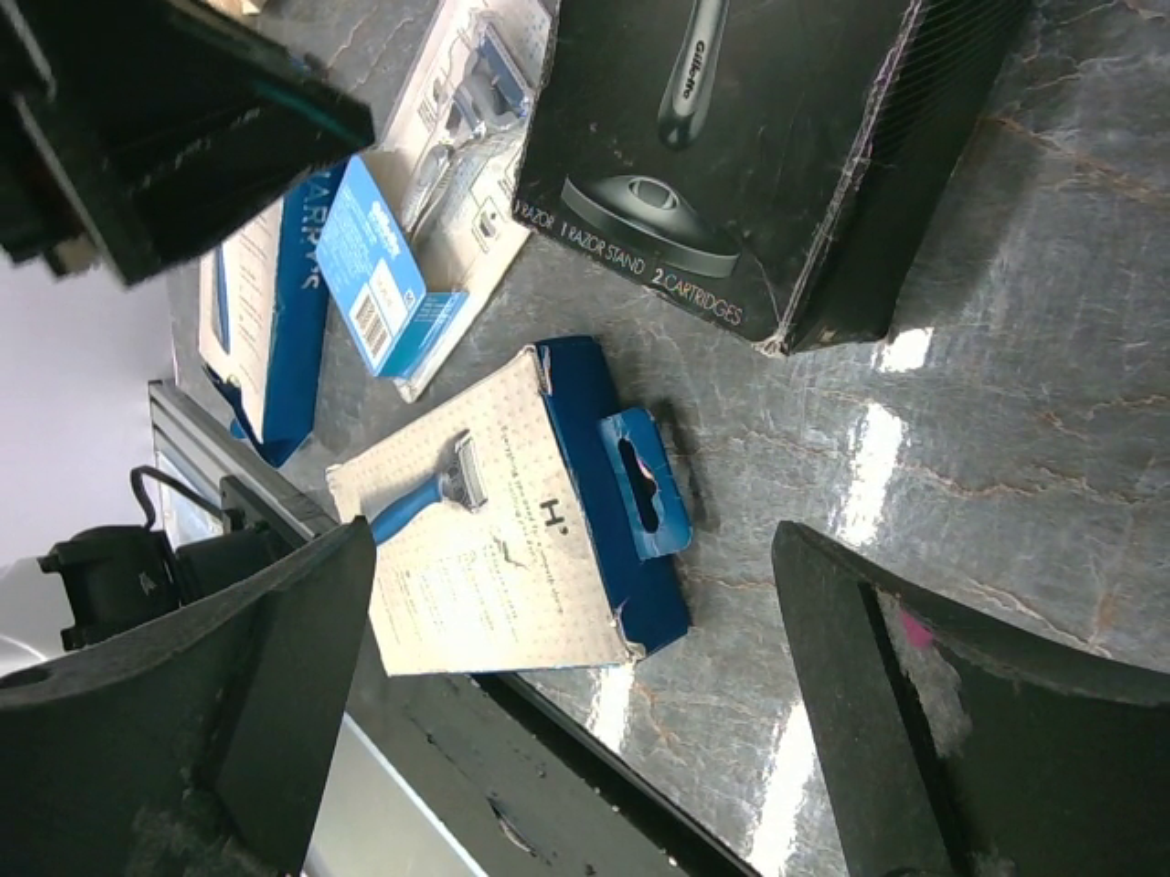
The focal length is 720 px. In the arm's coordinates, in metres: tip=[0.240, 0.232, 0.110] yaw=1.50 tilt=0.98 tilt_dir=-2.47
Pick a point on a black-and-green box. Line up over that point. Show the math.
Black-and-green box: at (750, 147)
Going straight down, the gripper lands at: (804, 460)
Gap right in the picture: about 0.010 m, ignoring height (the point only appears left of the landing spot because of the viewpoint)
Gap up in the picture: about 0.082 m
Picture right, in the arm's axes = (cos(yaw), sin(yaw)) = (cos(1.50), sin(1.50)) = (0.071, 0.997)
Picture up, in the arm's axes = (-sin(yaw), cos(yaw)) = (-0.997, 0.071)
Move = gap right * picture right + gap up * picture up = 0.010 * (0.071, 0.997) + 0.082 * (-0.997, 0.071) = (-0.081, 0.016) m
Goal = tip + move = (0.240, 0.232) + (-0.081, 0.016) = (0.159, 0.248) m
Distance to move = sqrt((-0.081)^2 + 0.016^2) = 0.083 m
Lined up before moving (within 0.02 m)? 0.083 >= 0.02, so no
